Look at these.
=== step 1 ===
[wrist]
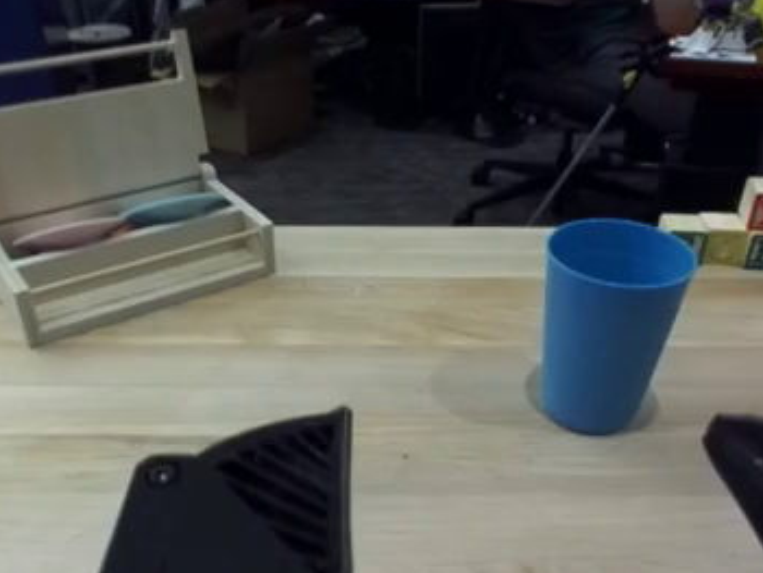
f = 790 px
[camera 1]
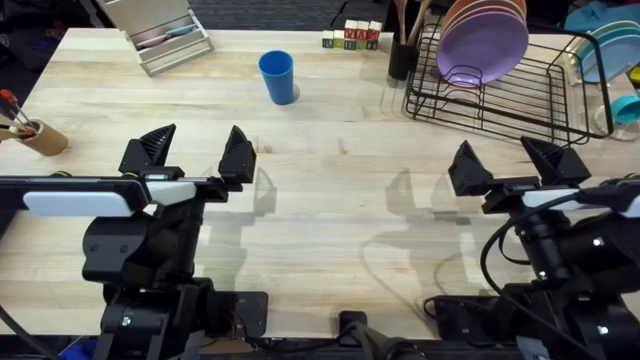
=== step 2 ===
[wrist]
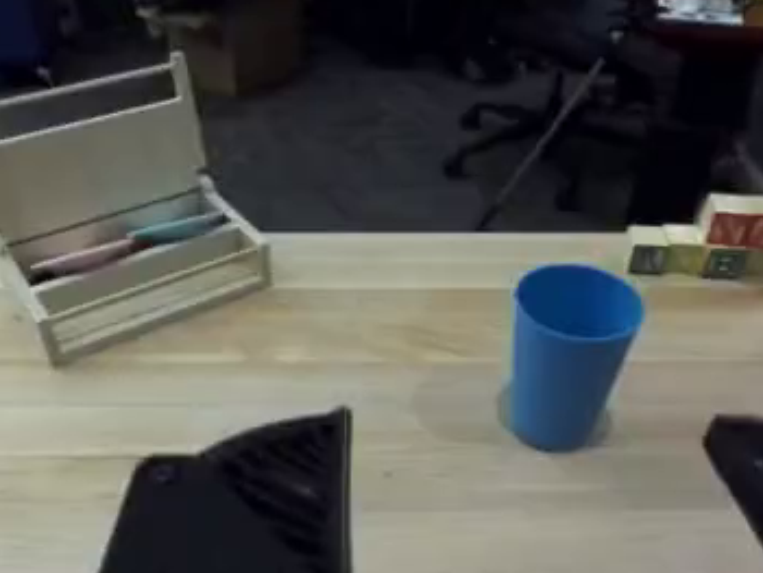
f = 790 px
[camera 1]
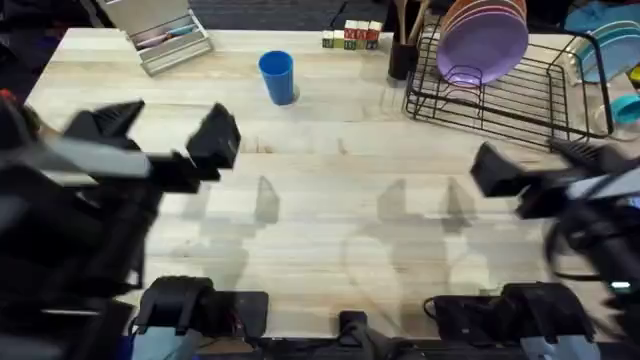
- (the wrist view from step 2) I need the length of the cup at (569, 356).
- about 118 mm
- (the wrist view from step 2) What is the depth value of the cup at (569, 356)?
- about 447 mm
